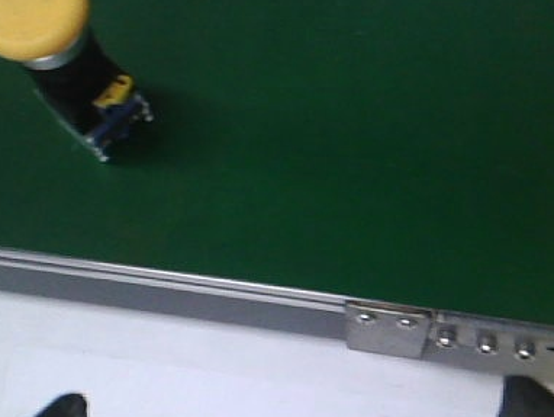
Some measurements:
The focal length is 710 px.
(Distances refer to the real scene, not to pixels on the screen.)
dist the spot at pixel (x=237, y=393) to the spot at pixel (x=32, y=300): 11.5 centimetres
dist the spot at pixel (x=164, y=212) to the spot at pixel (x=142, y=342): 8.4 centimetres
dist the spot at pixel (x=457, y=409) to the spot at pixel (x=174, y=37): 20.9 centimetres
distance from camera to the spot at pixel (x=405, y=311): 26.8 centimetres
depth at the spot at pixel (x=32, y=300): 35.8 centimetres
